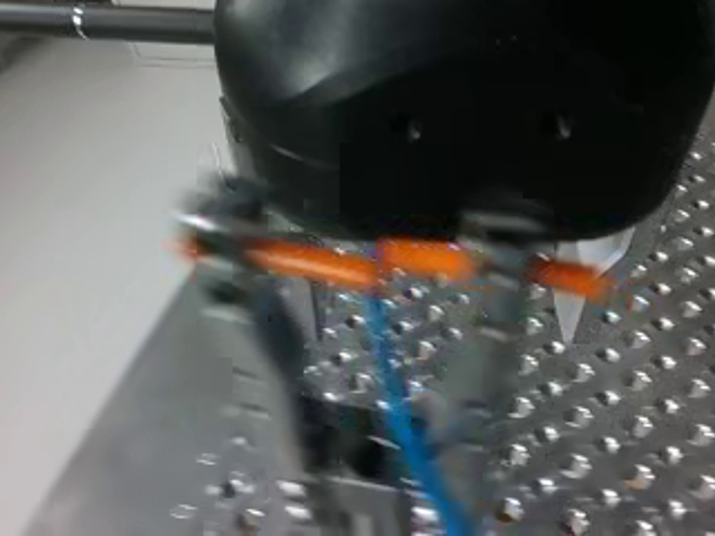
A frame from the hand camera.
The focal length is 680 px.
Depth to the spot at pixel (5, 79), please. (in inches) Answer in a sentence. In camera coordinates, the spot at pixel (5, 79) has a depth of 82.1 inches.
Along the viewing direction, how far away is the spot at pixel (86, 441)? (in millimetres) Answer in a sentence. The estimated depth of the spot at pixel (86, 441) from the camera is 250 millimetres.
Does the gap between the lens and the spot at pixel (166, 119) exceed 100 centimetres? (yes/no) yes
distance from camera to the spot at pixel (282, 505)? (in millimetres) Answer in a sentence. The estimated depth of the spot at pixel (282, 505) from the camera is 221 millimetres.
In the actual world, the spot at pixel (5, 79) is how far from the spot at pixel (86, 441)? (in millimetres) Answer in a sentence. The estimated distance from the spot at pixel (86, 441) to the spot at pixel (5, 79) is 2156 millimetres.
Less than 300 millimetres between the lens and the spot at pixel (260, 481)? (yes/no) yes
